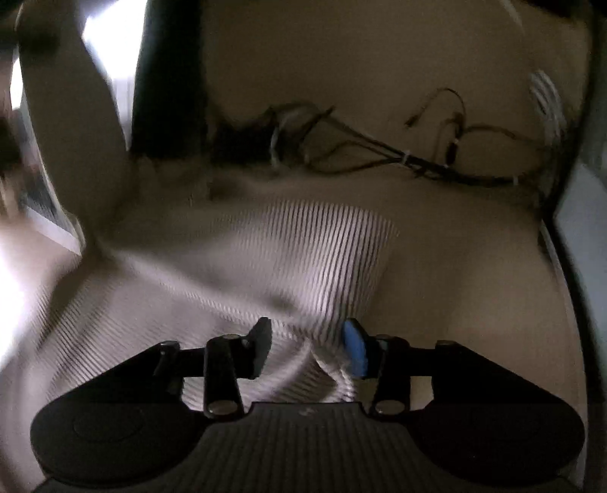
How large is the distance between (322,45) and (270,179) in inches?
7.85

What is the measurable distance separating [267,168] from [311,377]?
289 millimetres

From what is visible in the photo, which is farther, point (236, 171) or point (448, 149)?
point (236, 171)

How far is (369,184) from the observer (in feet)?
1.09

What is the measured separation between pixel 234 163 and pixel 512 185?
39.2cm

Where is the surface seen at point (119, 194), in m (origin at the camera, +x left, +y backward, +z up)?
(0.230, -0.292, 0.080)

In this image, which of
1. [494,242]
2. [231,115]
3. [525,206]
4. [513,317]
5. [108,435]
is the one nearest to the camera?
[108,435]

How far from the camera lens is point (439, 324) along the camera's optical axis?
0.630 feet

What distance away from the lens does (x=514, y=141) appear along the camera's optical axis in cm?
26.6

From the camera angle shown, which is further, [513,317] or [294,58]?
[294,58]

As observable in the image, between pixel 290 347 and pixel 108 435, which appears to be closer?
pixel 108 435

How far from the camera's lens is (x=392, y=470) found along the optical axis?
1.52 inches

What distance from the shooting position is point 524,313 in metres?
0.19

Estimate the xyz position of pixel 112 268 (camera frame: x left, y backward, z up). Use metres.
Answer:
(0.181, -0.223, -0.010)

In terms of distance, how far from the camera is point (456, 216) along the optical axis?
0.942 ft

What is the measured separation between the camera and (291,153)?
1.091 ft

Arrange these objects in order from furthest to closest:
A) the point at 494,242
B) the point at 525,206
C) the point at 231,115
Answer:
the point at 231,115 → the point at 525,206 → the point at 494,242

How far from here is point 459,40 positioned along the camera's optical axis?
0.22 meters

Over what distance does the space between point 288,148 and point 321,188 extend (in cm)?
6.4

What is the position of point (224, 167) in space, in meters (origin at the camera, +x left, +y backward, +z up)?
(0.116, -0.382, 0.131)

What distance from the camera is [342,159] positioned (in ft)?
1.21

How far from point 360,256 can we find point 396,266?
66 millimetres

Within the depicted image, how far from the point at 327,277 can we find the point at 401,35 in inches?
12.17
